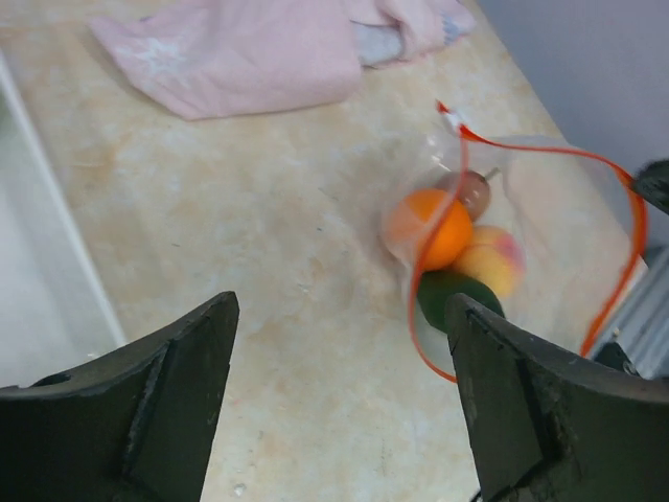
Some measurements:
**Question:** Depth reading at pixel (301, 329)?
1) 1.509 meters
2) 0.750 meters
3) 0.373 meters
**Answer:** 3)

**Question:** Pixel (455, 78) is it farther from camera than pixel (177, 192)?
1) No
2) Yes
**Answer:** 2)

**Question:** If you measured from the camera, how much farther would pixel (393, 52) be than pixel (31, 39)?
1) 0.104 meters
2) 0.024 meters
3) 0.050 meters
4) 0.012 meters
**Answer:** 1)

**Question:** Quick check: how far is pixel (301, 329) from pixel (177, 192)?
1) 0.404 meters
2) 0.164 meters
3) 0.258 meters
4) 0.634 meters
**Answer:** 2)

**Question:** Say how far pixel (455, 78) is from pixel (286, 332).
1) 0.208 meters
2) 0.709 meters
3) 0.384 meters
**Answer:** 3)

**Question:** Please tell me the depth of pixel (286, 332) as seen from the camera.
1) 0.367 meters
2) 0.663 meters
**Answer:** 1)

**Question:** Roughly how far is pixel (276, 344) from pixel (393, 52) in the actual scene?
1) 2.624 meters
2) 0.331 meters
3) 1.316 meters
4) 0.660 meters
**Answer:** 2)

